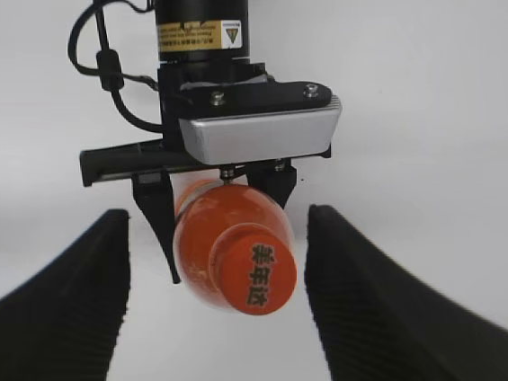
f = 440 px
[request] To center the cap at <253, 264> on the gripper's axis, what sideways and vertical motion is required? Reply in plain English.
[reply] To line the gripper up with the cap at <253, 264> in its own frame, it should move 1.2 cm to the right and 2.8 cm down.
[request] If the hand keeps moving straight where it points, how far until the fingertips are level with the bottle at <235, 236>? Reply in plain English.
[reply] The remaining forward travel before the fingers are even with the bottle at <235, 236> is 3.6 cm.
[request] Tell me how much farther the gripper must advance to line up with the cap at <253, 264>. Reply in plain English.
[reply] The forward offset of the cap at <253, 264> from the gripper's fingertips along the tool axis is 2.5 cm.
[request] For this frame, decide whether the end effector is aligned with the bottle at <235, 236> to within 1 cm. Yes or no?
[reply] no
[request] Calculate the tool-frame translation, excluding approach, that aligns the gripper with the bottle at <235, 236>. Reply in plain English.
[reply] The in-plane displacement from the gripper axis to the bottle at <235, 236> amounts to 0.6 cm to the right and 2.4 cm down.
